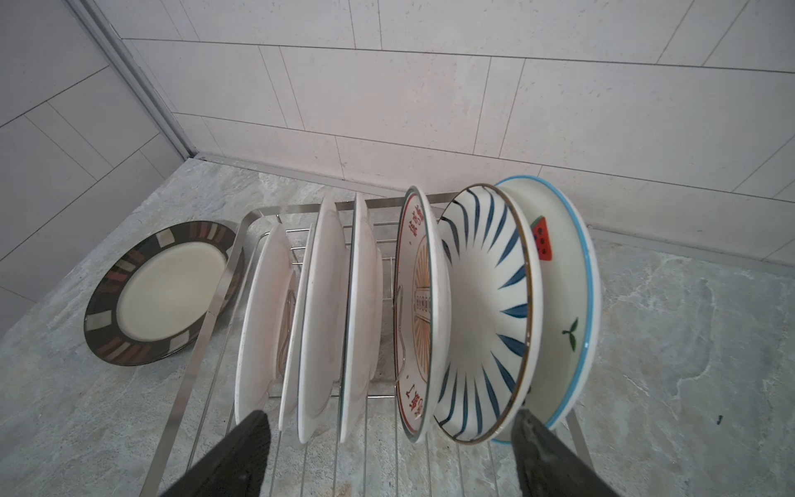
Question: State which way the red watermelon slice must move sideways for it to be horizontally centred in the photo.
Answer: Left.

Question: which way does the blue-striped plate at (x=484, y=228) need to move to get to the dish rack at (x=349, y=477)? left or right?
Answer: Left.

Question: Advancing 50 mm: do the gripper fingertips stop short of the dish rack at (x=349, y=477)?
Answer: Yes.

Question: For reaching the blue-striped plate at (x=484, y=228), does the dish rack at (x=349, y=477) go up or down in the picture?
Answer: Up.

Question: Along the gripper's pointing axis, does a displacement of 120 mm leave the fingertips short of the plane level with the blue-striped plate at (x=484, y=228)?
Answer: Yes.

